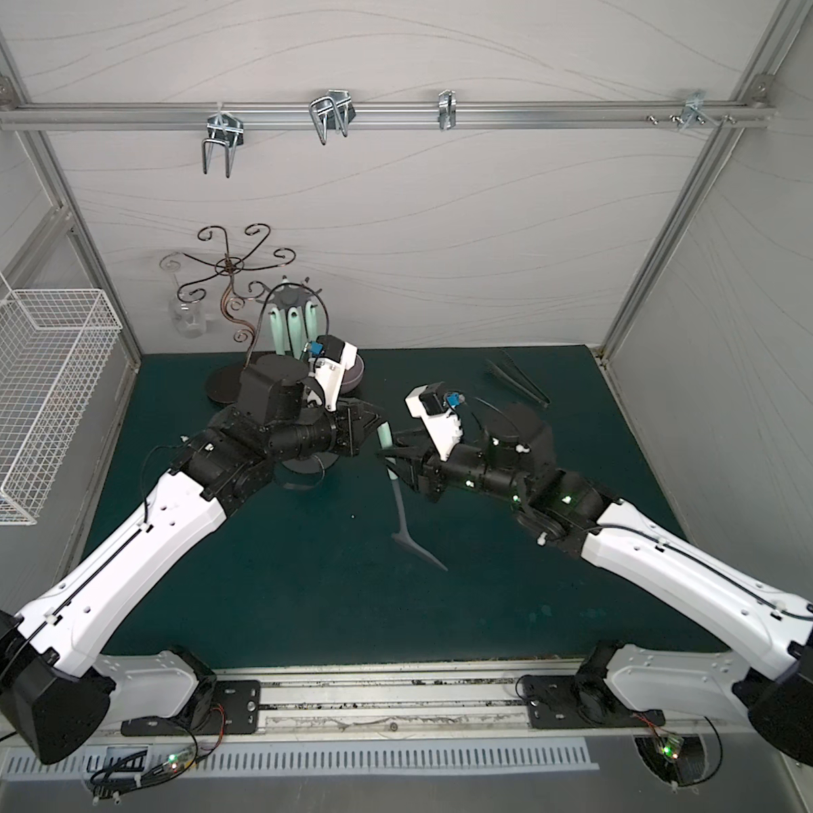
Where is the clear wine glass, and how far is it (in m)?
(184, 314), 1.007 m
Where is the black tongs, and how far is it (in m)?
(532, 391), 1.159 m
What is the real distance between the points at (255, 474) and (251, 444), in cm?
4.7
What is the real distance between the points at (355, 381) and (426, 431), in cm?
48.6
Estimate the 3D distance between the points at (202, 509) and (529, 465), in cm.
34.5
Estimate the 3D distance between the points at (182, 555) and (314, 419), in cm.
20.7
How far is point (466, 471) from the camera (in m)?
0.609
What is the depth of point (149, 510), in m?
0.463
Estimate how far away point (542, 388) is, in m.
1.155
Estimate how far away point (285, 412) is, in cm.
52.8
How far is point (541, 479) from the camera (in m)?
0.556
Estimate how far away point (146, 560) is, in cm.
43.4
